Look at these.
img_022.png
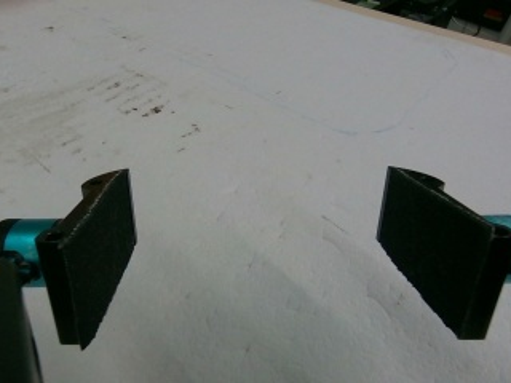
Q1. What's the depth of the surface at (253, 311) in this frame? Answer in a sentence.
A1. The surface at (253, 311) appears at a camera distance of 5.0 inches.

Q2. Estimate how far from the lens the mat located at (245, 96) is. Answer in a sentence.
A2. In this image, the depth of the mat located at (245, 96) is roughly 9.2 inches.

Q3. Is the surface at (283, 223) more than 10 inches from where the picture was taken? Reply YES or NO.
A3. NO.

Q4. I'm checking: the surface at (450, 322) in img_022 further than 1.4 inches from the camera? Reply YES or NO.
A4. YES.

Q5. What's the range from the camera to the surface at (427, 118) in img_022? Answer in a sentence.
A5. The surface at (427, 118) in img_022 sits 9.0 inches from the camera.

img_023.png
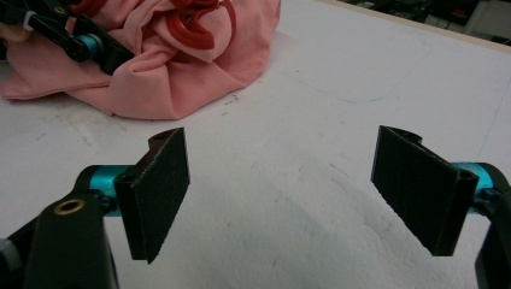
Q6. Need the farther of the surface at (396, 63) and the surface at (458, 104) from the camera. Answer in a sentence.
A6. Of the surface at (396, 63) and the surface at (458, 104), the more distant from the viewpoint is the surface at (396, 63).

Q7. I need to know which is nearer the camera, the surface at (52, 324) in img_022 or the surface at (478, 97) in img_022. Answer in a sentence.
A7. Between the surface at (52, 324) in img_022 and the surface at (478, 97) in img_022, the one that comes first in depth is the surface at (52, 324) in img_022.

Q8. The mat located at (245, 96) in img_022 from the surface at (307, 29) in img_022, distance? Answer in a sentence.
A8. The mat located at (245, 96) in img_022 and the surface at (307, 29) in img_022 are 5.5 inches apart.

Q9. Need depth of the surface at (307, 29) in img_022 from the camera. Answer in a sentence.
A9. The distance between the lens and the surface at (307, 29) in img_022 is 12.9 inches.

